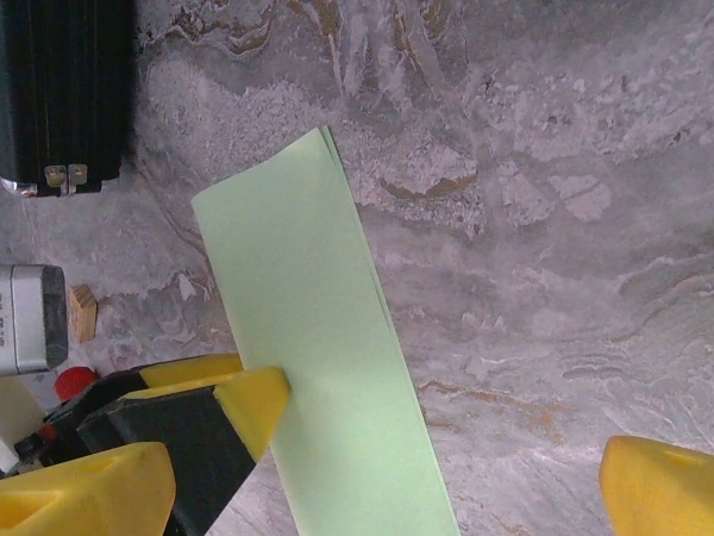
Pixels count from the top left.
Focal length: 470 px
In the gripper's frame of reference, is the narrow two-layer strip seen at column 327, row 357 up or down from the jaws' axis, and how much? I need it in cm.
Down: 5.1 cm.
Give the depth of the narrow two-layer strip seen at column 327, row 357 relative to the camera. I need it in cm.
21.7 cm.
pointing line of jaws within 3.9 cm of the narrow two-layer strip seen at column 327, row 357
No.
